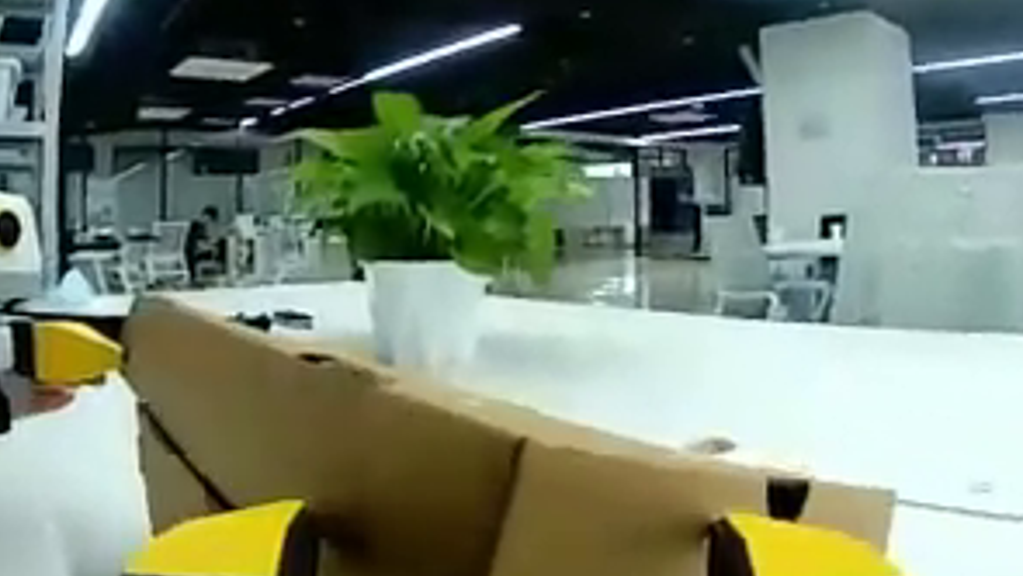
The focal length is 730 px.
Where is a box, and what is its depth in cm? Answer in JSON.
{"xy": [514, 549], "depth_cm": 9.3}
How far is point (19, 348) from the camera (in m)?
0.29
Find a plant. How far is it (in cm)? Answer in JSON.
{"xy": [421, 192], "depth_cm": 84.3}
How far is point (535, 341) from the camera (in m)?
1.03
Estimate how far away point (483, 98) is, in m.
5.74
